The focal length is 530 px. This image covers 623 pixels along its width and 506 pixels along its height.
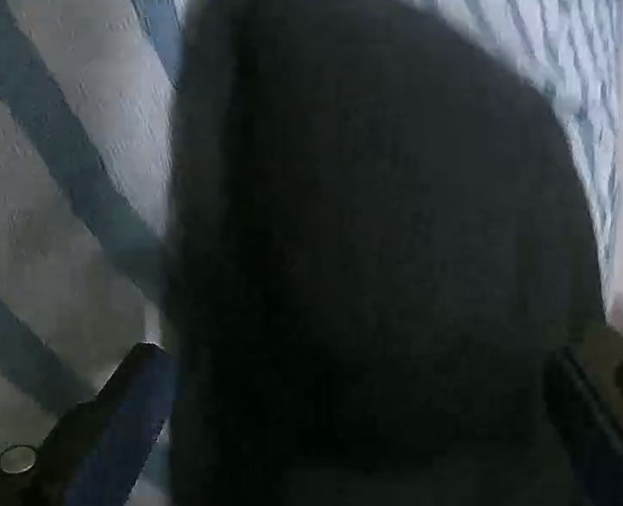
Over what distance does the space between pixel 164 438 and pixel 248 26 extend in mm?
125

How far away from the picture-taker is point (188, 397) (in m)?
0.152

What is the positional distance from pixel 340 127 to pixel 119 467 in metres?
0.100

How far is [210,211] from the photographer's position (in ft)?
0.499

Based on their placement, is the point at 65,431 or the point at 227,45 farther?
the point at 227,45

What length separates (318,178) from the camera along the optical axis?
0.140 m

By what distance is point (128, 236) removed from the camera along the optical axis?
0.136 meters

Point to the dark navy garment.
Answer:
[365,270]

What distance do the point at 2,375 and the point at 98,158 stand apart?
6.1cm

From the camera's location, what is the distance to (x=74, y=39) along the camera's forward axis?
0.117 m

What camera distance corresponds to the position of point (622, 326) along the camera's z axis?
1.575 ft

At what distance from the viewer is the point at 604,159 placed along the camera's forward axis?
0.397 meters

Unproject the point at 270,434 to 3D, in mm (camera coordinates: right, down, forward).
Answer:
(-13, 57, 158)

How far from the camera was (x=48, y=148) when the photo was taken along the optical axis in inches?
4.63

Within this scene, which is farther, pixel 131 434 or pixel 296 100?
pixel 296 100

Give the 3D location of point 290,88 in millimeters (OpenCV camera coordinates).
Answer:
(-6, -44, 139)

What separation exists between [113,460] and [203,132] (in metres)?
0.095
